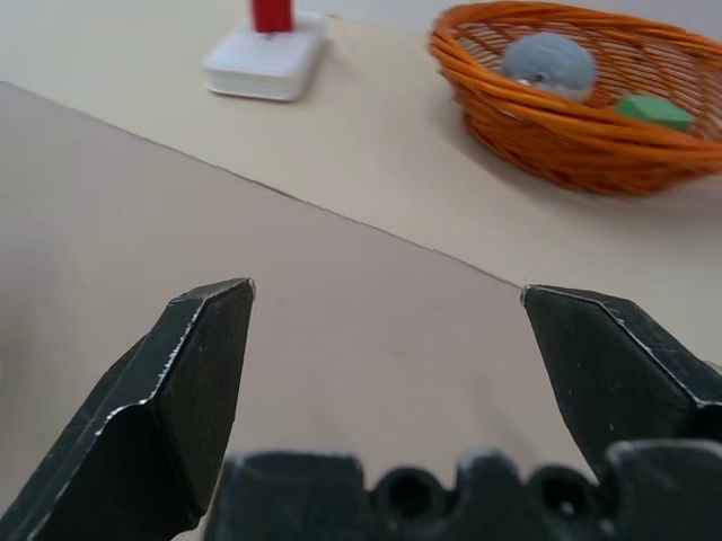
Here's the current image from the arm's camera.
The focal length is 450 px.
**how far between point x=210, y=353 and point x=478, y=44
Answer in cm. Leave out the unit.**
43.5

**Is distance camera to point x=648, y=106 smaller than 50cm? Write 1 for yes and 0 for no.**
1

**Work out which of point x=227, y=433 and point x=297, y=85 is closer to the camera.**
point x=227, y=433

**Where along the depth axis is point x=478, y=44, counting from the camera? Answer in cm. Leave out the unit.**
42.1

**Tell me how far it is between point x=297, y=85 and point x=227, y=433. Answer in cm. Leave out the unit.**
37.5

